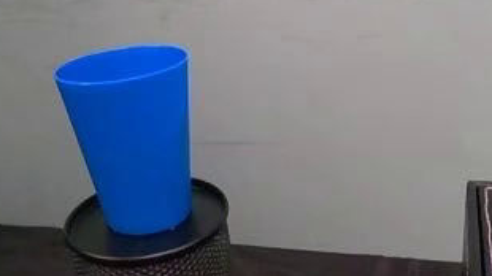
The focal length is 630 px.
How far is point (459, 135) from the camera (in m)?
0.698
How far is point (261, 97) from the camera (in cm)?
74.1
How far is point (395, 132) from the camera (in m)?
0.717
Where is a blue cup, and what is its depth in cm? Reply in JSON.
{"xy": [123, 94], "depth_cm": 26.7}
